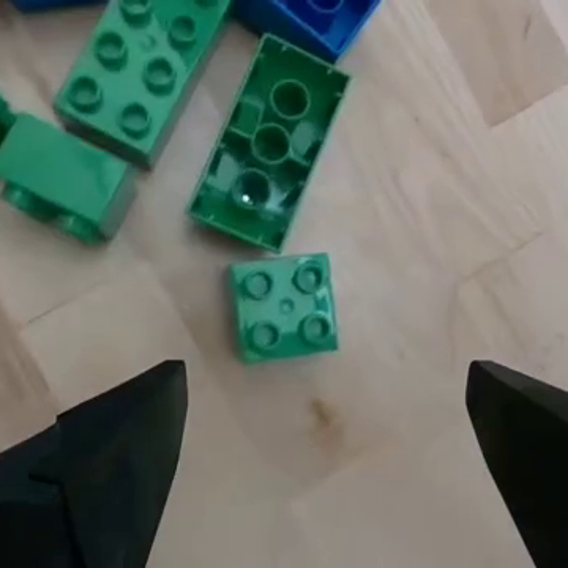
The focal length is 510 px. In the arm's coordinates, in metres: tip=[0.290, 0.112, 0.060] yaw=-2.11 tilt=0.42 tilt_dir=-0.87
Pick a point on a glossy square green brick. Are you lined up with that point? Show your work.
Glossy square green brick: pixel (283, 289)
Going straight down, the gripper lands at: (293, 351)
Error right in the picture ≈ -0.003 m
Error up in the picture ≈ 0.020 m
Picture right, in the arm's axes = (cos(yaw), sin(yaw)) = (cos(-2.11), sin(-2.11)) = (-0.513, -0.858)
Picture up, in the arm's axes = (-sin(yaw), cos(yaw)) = (0.858, -0.513)
Move = error right * picture right + error up * picture up = -0.003 * (-0.513, -0.858) + 0.020 * (0.858, -0.513) = (0.019, -0.008) m
Goal = tip + move = (0.290, 0.112) + (0.019, -0.008) = (0.309, 0.104) m
Length of the move = sqrt(0.019^2 + (-0.008)^2) = 0.021 m
Lined up (within 0.02 m)? 0.021 >= 0.02, so no
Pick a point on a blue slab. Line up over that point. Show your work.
Blue slab: pixel (321, 26)
Going straight down, the gripper lands at: (293, 351)
Error right in the picture ≈ 0.010 m
Error up in the picture ≈ 0.108 m
Picture right, in the arm's axes = (cos(yaw), sin(yaw)) = (cos(-2.11), sin(-2.11)) = (-0.513, -0.858)
Picture up, in the arm's axes = (-sin(yaw), cos(yaw)) = (0.858, -0.513)
Move = error right * picture right + error up * picture up = 0.010 * (-0.513, -0.858) + 0.108 * (0.858, -0.513) = (0.088, -0.064) m
Goal = tip + move = (0.290, 0.112) + (0.088, -0.064) = (0.378, 0.048) m
Length of the move = sqrt(0.088^2 + (-0.064)^2) = 0.109 m
Lined up before moving (within 0.02 m)? 0.109 >= 0.02, so no
